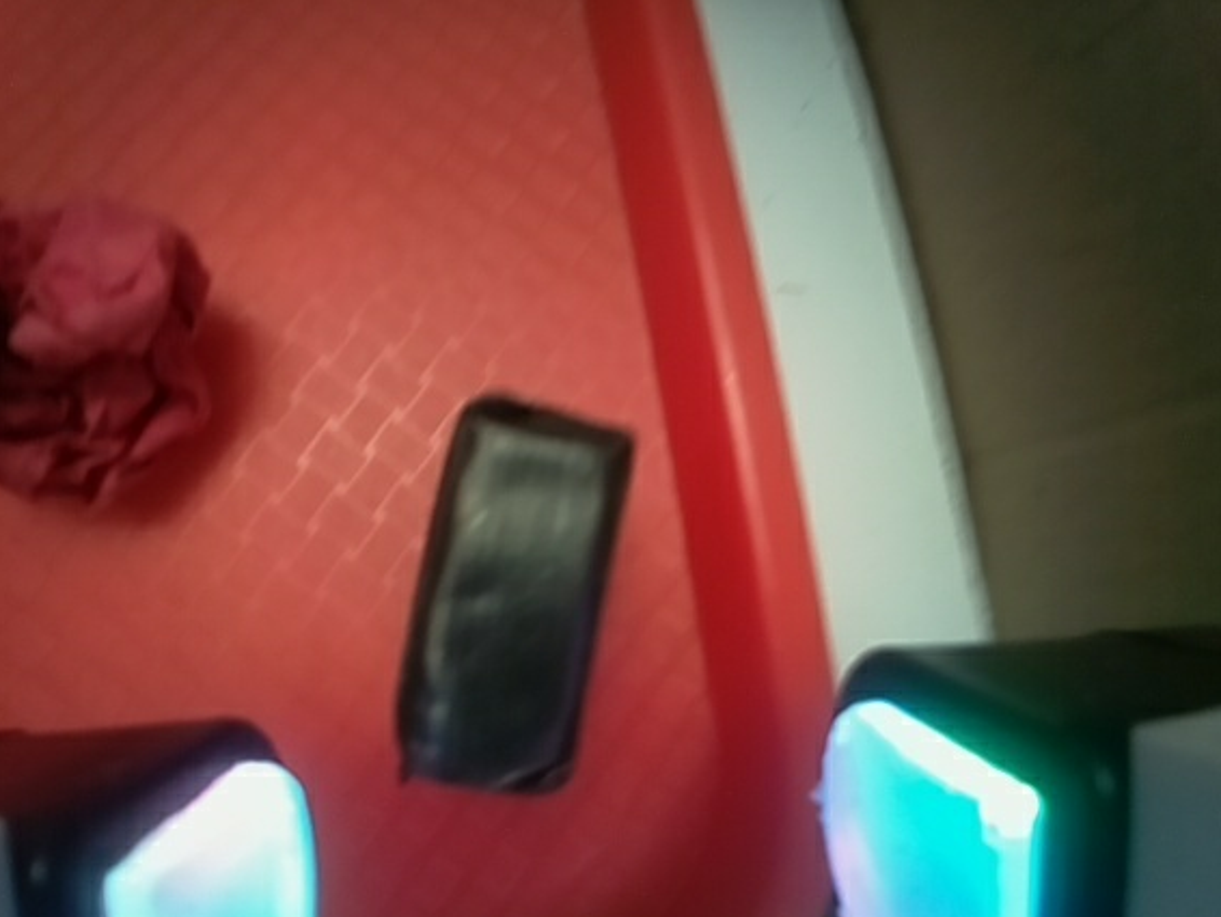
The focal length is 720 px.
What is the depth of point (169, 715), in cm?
11.4
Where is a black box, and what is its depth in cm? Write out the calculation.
Position in the image: (518, 596)
Edge pixels: (419, 580), (599, 615)
Size in the image = sqrt((599 - 419)^2 + (615 - 580)^2) = 183 px
True size: about 2.2 cm
Depth = focal length * true size / size in the image = 720 * 2.2 / 183 = 8.7 cm
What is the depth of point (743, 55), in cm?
14.0
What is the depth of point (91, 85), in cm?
12.2
